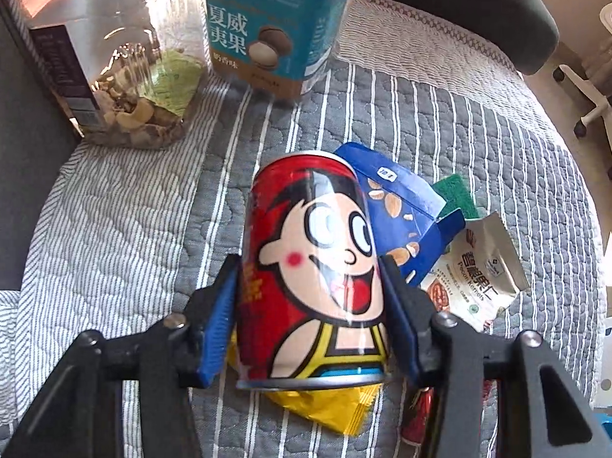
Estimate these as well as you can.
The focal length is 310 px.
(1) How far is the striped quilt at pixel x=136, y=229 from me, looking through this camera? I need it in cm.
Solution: roughly 18.0 cm
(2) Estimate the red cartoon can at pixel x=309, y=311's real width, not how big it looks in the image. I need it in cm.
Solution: roughly 4.6 cm
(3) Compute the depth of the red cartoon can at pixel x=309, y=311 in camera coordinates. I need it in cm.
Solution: roughly 8.2 cm
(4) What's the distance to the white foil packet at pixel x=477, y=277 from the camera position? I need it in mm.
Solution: roughly 184 mm
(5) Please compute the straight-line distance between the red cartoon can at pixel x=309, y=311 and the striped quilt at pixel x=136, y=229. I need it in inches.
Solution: roughly 6.0 in
